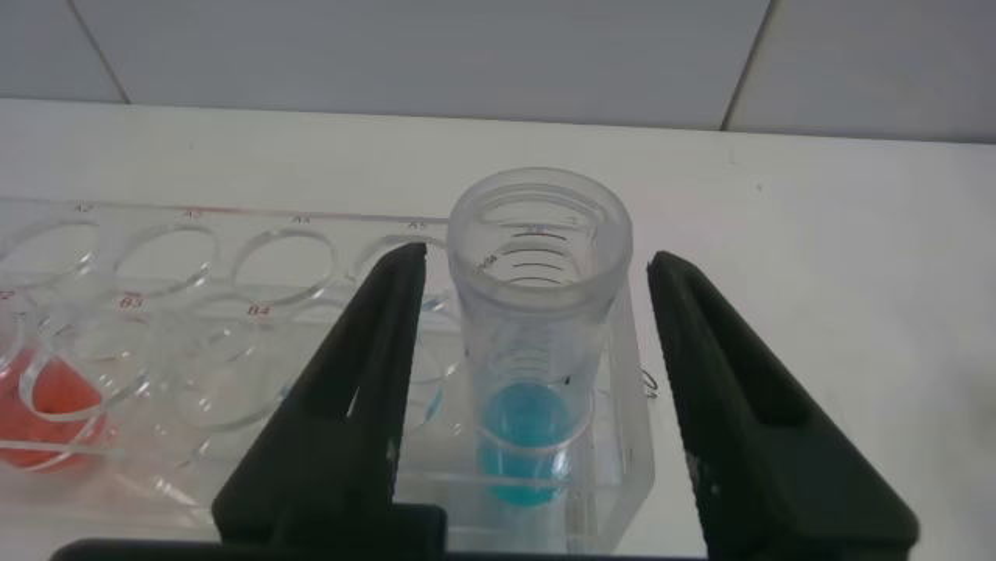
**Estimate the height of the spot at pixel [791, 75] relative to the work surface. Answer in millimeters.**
38

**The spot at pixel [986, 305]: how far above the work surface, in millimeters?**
0

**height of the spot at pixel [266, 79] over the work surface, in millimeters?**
23

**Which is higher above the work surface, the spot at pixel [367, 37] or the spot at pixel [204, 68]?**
spot at pixel [367, 37]

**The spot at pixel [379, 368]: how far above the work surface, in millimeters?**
101

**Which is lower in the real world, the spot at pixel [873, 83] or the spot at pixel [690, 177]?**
spot at pixel [690, 177]

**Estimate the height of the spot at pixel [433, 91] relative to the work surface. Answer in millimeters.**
19

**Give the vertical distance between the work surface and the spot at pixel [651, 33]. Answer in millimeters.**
59

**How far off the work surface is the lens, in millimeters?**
179

